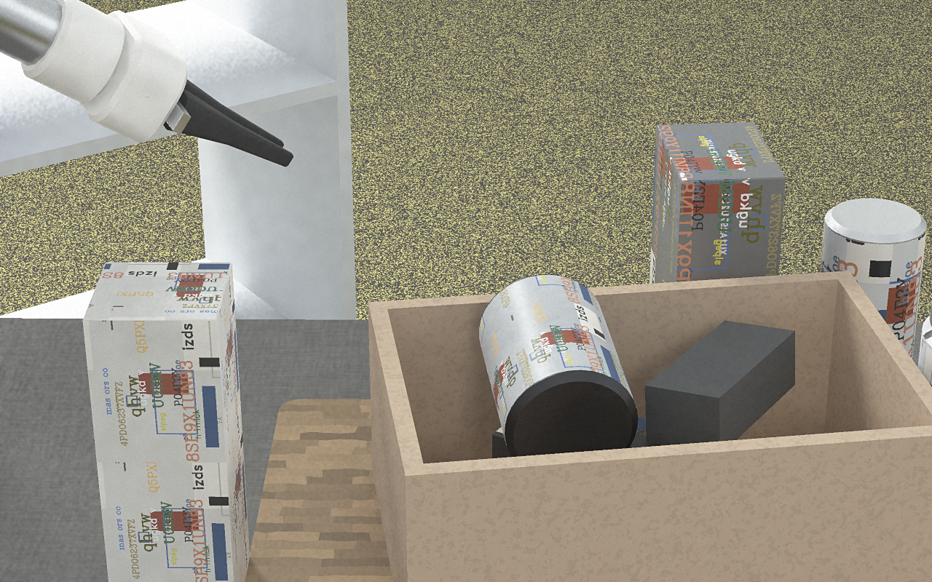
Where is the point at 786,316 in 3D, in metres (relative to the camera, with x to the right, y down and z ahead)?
(0.199, 0.016, 1.245)

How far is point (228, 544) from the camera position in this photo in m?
1.095

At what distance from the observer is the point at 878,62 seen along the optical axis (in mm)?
3931

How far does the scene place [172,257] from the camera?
3148 millimetres

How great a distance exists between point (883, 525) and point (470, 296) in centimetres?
28.6

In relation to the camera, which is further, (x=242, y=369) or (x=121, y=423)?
(x=242, y=369)

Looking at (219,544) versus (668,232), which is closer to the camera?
(219,544)

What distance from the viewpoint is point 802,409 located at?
1277mm

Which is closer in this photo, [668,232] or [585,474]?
[585,474]

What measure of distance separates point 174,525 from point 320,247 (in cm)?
105.1

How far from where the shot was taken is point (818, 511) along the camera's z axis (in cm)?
108.1

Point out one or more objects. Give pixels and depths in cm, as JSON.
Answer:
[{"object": "box", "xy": [168, 422], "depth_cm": 106.1}, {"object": "block", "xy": [720, 385], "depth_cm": 112.6}]

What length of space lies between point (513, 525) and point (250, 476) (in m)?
0.261

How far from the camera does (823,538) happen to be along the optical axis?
1089mm

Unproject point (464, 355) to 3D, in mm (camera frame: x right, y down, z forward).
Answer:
(-1, 39, 1225)

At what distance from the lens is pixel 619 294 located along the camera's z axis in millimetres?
1221

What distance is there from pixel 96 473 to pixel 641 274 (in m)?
1.896

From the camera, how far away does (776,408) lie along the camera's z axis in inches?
50.14
